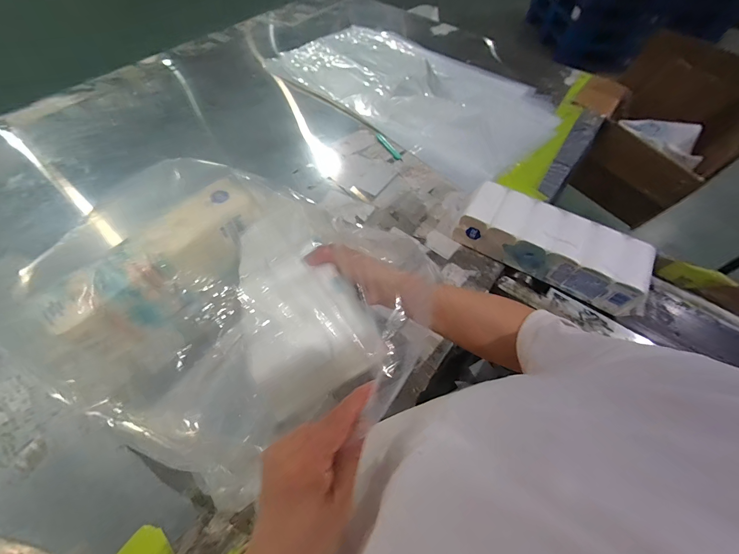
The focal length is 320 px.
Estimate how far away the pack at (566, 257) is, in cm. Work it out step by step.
Edges: (469, 203), (650, 288)
Actual size ≈ 43.6 cm
Size in the image = √((650 - 469)² + (288 - 203)²) = 200 px
Depth = focal length · actual size / size in the image = 320 · 43.6 / 200 = 69.8 cm
